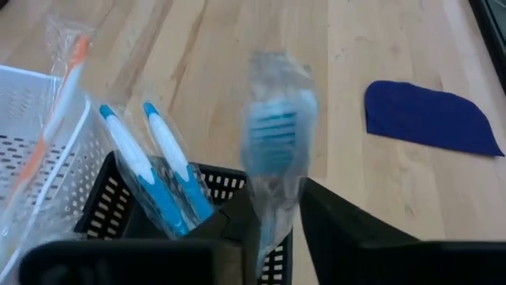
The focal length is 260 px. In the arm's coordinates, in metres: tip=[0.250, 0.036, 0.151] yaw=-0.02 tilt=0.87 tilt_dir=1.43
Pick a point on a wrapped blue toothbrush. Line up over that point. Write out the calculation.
Wrapped blue toothbrush: at (273, 150)
Where the gripper would land: (278, 186)
Gap right in the image ≈ -0.008 m
Gap up in the image ≈ 0.005 m
Image right, in the arm's axes = (cos(yaw), sin(yaw)) = (cos(-0.02), sin(-0.02)) = (1.000, -0.020)
Image up, in the arm's axes = (-sin(yaw), cos(yaw)) = (0.020, 1.000)
Move = gap right × image right + gap up × image up = -0.008 × (1.000, -0.020) + 0.005 × (0.020, 1.000) = (-0.008, 0.005) m
New position = tip + move = (0.250, 0.036) + (-0.008, 0.005) = (0.242, 0.041) m
Distance to move = √((-0.008)² + 0.005²) = 0.009 m
Lined up before moving (within 0.02 m)? 0.009 < 0.02, so yes
